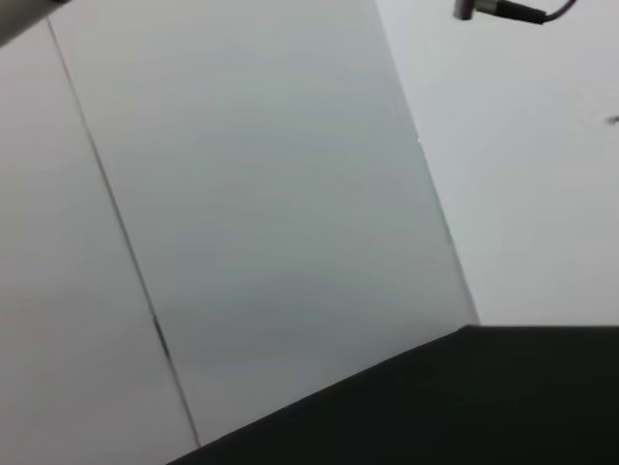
**depth of the spot at (406,259)
Measure in centimeters. Return JSON.**
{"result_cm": 96.8}

**How far does the camera sit from the spot at (40,417)? Measure in centimeters. Return JSON.**
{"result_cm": 75.1}

**If I'm looking through this camera, how far away is the spot at (200,220)? Measure in centimeters. Return JSON.**
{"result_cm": 84.6}

**Can you tell how far the spot at (556,100) is from the camera? Measure in centimeters. Return JSON.**
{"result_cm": 78.3}

**Range to the spot at (88,168)? Measure in centimeters. Return JSON.**
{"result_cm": 79.1}

**What's the camera's distance to the spot at (306,72)? Measure in centimeters. Return JSON.**
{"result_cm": 92.7}

**what depth is the spot at (45,27) at
Measure in centimeters. Return JSON.**
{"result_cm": 78.3}

